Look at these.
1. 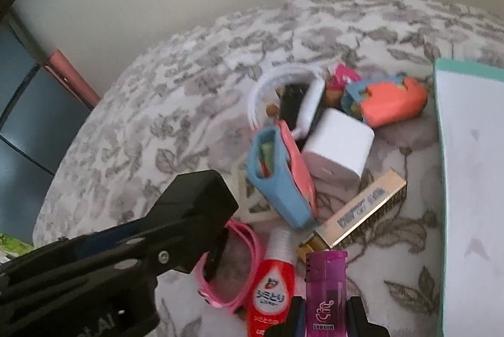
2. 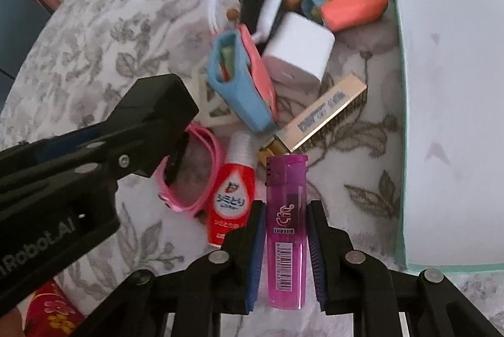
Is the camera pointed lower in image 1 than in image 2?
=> No
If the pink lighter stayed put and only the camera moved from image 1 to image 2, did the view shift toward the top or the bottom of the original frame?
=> The bottom
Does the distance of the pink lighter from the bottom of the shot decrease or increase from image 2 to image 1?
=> Decrease
